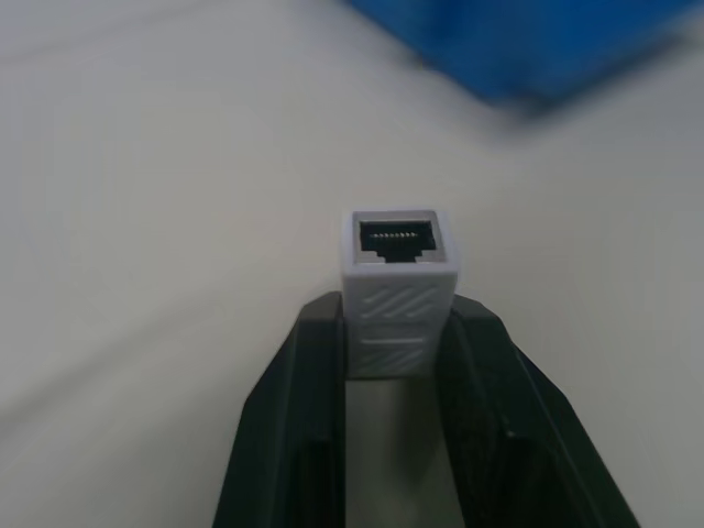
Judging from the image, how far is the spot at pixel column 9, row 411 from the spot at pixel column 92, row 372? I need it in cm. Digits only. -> 2
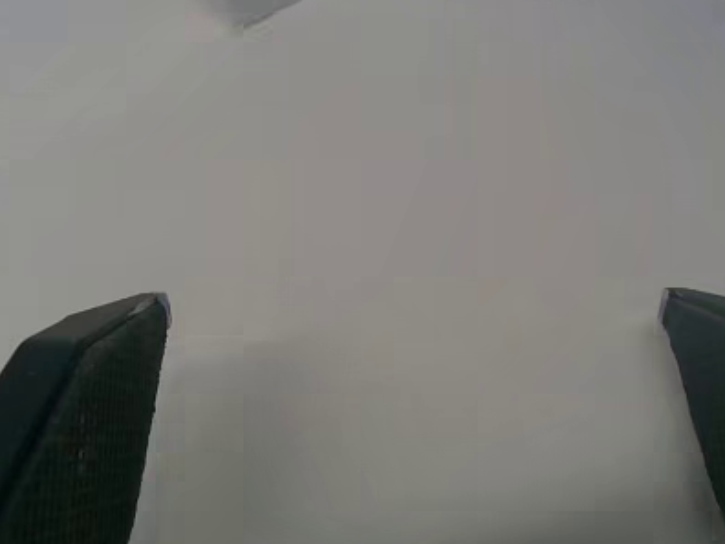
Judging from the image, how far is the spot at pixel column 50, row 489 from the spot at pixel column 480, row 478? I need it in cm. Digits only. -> 6
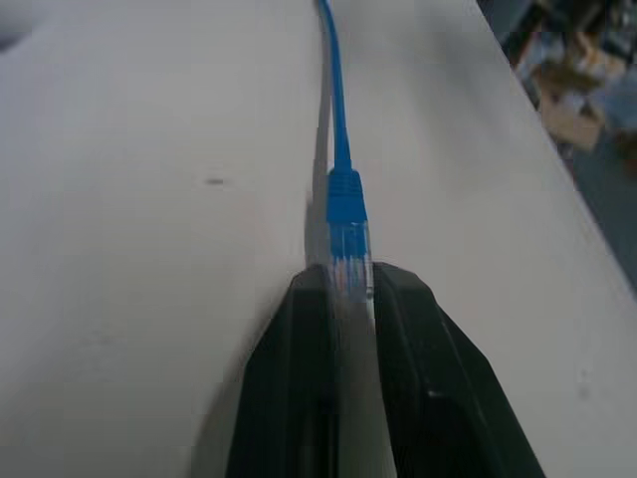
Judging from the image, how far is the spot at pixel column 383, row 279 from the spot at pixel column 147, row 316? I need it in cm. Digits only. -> 6
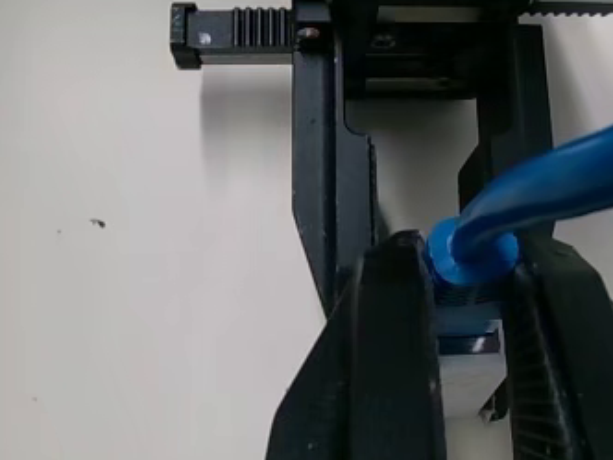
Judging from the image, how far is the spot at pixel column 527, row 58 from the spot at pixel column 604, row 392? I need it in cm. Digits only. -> 8
